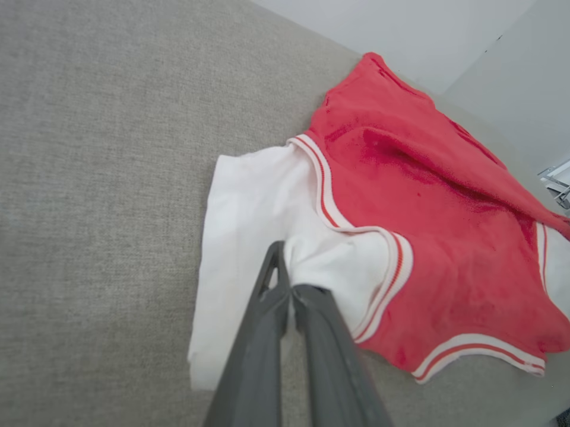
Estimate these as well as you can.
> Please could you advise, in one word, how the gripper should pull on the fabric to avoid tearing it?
Gently
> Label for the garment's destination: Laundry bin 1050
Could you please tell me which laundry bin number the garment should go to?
The garment should go to laundry bin 1050.
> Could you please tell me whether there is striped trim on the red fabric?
Yes, there is.
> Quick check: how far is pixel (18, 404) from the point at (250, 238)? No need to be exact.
10 cm
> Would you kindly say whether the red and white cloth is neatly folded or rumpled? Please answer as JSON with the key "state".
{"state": "rumpled"}
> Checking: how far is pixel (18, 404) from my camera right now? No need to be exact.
10 cm
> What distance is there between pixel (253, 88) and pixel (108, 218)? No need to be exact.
14 cm
